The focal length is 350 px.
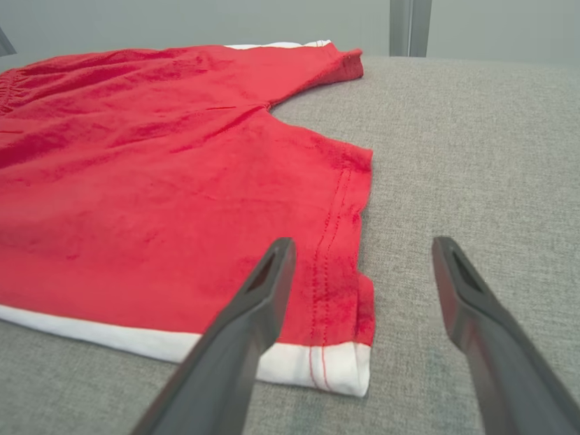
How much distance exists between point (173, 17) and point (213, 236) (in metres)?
0.763

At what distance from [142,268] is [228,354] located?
12.9cm

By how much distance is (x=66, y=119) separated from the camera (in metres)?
0.281

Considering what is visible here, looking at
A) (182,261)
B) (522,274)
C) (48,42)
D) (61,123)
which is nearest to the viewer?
(522,274)

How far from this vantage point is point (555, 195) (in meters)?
0.174

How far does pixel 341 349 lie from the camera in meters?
0.129

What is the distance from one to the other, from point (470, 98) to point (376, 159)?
11.6 cm

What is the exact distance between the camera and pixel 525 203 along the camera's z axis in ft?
0.568

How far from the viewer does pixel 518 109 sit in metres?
0.239

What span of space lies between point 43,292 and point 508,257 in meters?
0.227

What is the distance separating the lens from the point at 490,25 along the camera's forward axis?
55.6 cm

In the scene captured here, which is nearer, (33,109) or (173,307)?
(173,307)

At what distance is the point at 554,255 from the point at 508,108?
0.144 m

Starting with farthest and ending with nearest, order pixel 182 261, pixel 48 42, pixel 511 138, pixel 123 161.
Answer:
pixel 48 42
pixel 123 161
pixel 511 138
pixel 182 261

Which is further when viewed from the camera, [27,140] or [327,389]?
[27,140]

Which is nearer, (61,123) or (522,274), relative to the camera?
(522,274)

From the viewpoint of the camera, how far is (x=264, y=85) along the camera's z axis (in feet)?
0.978

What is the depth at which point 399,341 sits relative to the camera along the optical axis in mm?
139

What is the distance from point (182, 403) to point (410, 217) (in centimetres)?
14.7

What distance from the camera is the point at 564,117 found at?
226mm

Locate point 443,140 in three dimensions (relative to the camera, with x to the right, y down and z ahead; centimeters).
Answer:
(10.4, -5.2, 22.1)

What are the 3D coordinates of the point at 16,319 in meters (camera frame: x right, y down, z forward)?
(-0.129, 0.049, 0.184)

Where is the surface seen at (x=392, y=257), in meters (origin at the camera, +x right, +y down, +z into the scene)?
(0.050, 0.020, 0.165)
